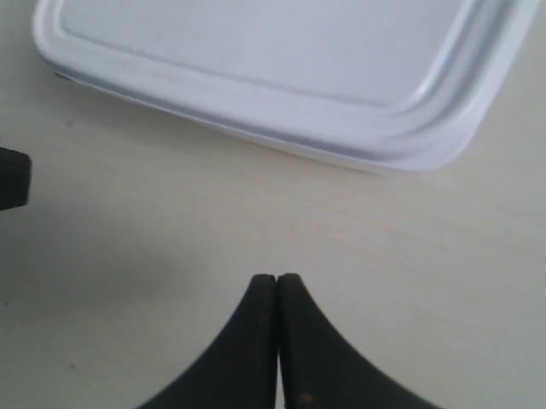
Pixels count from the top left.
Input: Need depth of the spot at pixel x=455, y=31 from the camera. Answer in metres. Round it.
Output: approximately 0.13 metres
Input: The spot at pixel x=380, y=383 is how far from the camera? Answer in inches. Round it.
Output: approximately 3 inches
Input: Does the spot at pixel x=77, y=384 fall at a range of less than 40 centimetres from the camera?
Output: yes
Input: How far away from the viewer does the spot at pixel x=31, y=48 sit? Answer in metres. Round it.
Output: approximately 0.29 metres
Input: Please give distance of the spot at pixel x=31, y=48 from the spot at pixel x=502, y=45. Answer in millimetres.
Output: approximately 286 millimetres
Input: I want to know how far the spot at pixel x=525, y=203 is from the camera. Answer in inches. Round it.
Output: approximately 6 inches
